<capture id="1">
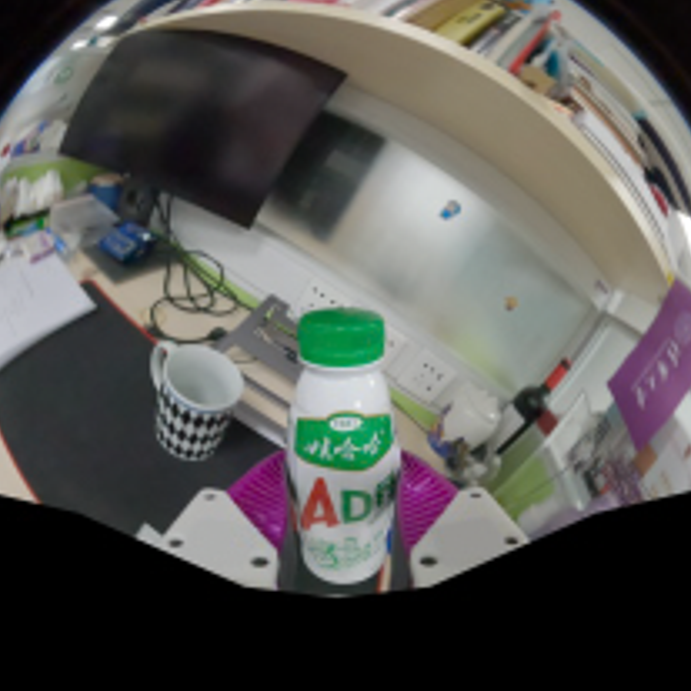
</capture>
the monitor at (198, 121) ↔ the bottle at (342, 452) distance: 0.529m.
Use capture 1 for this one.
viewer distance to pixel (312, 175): 0.475m.
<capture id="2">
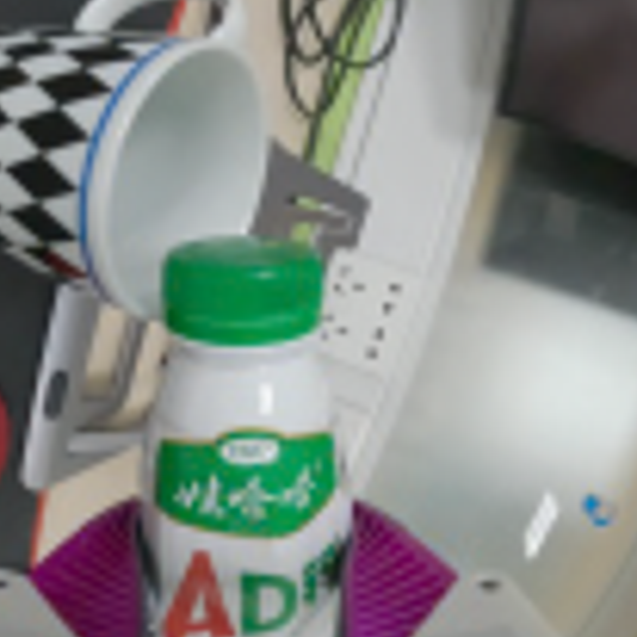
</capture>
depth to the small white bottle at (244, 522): 0.102m.
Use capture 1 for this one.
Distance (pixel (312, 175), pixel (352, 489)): 0.529m.
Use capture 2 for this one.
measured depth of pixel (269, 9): 0.324m.
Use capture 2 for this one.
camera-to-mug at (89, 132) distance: 0.103m.
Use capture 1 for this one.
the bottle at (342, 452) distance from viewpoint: 0.100m.
